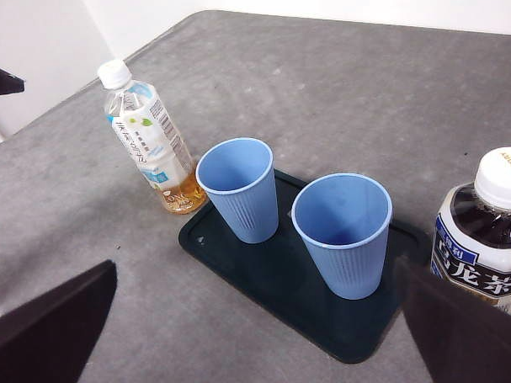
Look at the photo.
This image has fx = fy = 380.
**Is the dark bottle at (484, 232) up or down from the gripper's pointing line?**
In the tool frame, pointing straight at the dark bottle at (484, 232) requires the gripper to move down.

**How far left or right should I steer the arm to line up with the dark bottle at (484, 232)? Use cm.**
12.2 cm right to line up with the dark bottle at (484, 232).

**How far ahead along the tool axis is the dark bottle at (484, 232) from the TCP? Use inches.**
Roughly 3.0 in.

